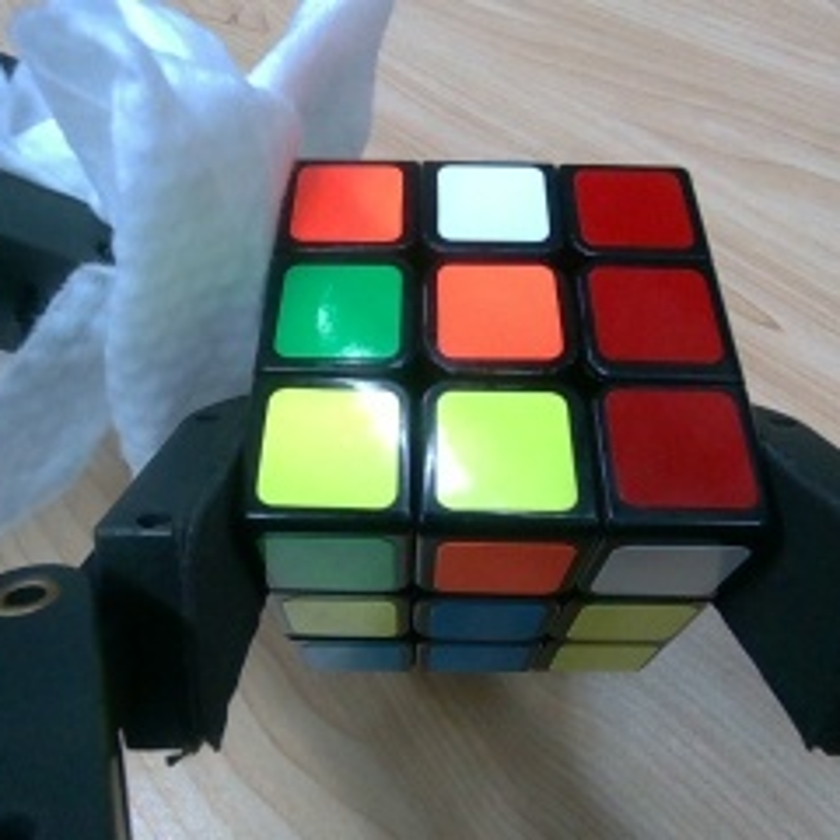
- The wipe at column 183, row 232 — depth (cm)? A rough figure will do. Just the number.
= 9
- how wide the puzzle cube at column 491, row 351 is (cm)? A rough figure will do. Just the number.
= 5
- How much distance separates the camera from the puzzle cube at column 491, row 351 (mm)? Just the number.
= 77
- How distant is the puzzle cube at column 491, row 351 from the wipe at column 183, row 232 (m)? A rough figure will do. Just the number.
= 0.04
